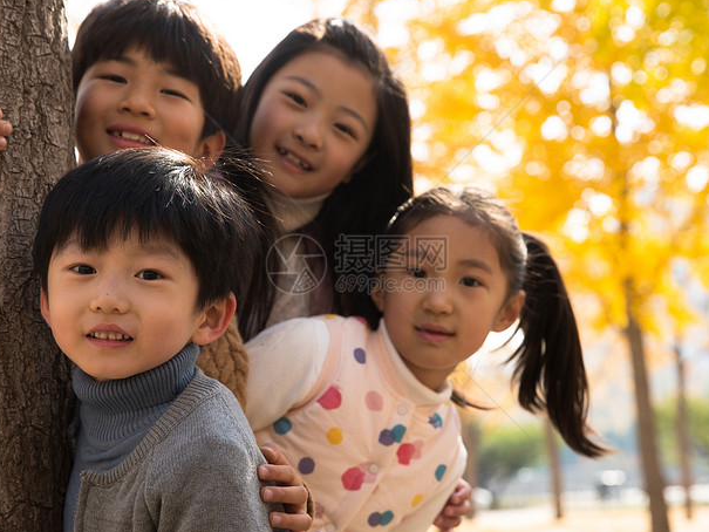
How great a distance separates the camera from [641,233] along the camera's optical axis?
749 centimetres

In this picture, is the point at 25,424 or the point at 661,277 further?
the point at 661,277

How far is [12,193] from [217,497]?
73 cm

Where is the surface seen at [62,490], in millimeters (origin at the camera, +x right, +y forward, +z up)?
(-557, 1623, -428)

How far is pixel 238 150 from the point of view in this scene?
87.1 inches

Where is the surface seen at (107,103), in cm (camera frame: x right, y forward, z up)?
(-60, 205, 39)

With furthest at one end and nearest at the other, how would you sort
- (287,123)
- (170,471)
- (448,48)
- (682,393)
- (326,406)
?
(682,393) → (448,48) → (287,123) → (326,406) → (170,471)

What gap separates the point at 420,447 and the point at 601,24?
3565 mm

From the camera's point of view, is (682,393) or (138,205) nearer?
(138,205)

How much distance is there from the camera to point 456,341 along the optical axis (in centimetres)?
215

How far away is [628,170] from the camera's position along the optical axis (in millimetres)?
6949

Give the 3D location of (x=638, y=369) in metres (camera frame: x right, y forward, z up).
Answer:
(2.59, 7.76, -0.95)

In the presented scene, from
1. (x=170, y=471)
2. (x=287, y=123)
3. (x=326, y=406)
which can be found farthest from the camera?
(x=287, y=123)

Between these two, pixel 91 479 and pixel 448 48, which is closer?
pixel 91 479

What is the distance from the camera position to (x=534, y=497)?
2883 centimetres

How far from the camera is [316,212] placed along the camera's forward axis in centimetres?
259

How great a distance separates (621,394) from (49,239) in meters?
20.0

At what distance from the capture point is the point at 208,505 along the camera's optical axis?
1351 mm

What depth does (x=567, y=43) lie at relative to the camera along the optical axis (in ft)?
22.0

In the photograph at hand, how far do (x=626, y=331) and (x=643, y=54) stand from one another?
12.5 ft

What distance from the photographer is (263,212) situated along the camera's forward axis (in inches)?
84.2

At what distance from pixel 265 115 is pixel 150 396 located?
3.88 feet

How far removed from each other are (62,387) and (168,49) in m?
0.90
